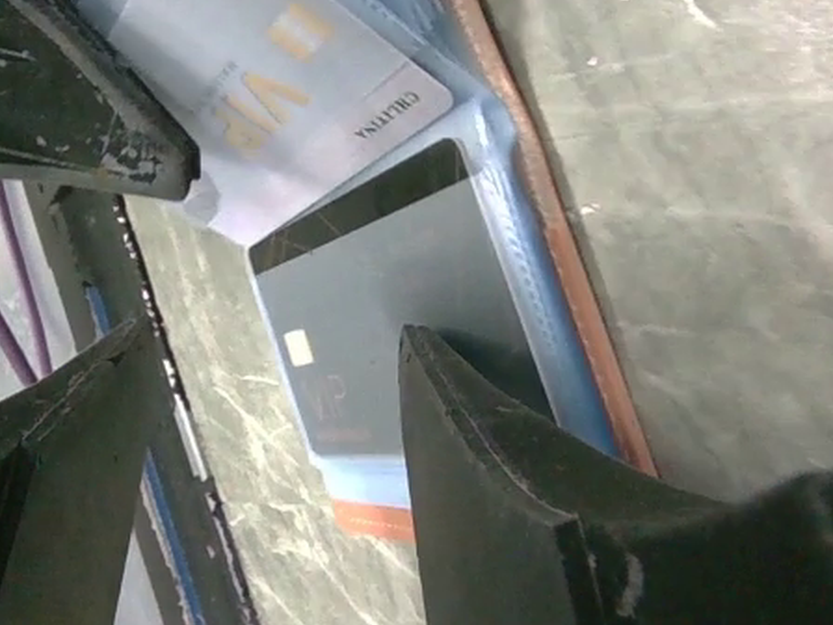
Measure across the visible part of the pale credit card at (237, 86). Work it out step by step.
Actual span: about 5.2 cm
Edges: (129, 0), (350, 177)
Apparent span = sqrt((350 - 129)^2 + (177 - 0)^2) = 283 px
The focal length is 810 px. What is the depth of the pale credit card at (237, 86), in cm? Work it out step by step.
Distance from the camera = focal length * actual span / apparent span = 810 * 5.2 / 283 = 14.9 cm
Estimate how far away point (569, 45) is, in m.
0.122
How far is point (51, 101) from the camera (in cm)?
15.8
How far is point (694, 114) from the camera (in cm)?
10.8
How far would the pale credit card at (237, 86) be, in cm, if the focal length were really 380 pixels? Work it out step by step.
Distance from the camera = focal length * actual span / apparent span = 380 * 5.2 / 283 = 7.0 cm
